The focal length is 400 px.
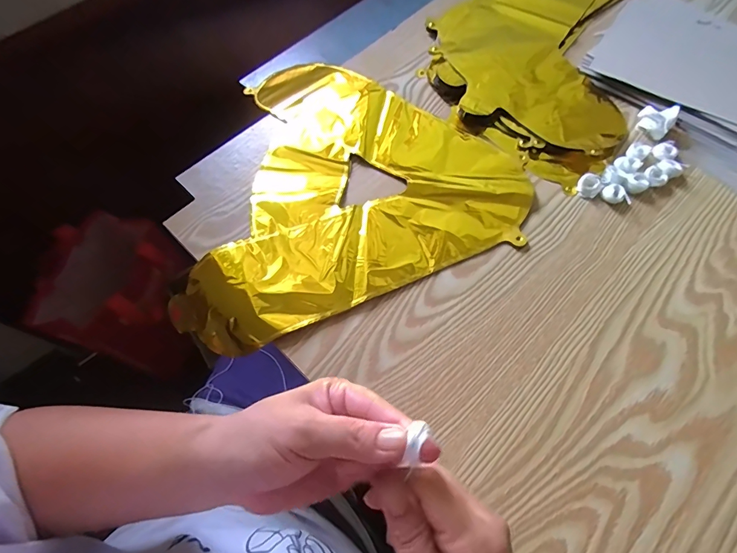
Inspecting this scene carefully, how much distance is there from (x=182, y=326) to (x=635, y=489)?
417mm

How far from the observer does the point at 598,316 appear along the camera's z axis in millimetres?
355

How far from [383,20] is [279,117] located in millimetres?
288

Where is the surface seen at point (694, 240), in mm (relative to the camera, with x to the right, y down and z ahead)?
(318, -35, 388)

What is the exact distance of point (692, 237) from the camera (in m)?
0.389

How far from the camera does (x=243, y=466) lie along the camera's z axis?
0.213m

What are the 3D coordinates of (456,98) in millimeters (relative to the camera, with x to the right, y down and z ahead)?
(107, -217, 483)

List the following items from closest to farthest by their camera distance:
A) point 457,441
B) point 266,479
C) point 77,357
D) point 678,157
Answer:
point 266,479 < point 457,441 < point 678,157 < point 77,357

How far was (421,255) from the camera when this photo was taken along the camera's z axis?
0.384 m

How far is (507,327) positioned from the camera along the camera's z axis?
13.86 inches

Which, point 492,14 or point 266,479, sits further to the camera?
point 492,14

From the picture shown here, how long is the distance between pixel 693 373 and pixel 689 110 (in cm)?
31.9

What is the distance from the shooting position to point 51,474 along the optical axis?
0.249 metres

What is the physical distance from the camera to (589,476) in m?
0.298

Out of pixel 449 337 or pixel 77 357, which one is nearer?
pixel 449 337

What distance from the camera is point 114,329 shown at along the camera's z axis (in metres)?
0.822

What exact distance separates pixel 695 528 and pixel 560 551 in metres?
0.099

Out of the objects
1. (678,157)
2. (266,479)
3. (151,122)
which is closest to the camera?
(266,479)

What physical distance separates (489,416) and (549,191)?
24.6 centimetres

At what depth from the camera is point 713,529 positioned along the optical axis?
0.281m

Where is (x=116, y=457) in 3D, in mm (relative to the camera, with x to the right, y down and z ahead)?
(-154, 111, 243)

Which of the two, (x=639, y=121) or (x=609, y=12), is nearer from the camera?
(x=639, y=121)

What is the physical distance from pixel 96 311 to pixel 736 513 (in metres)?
0.967
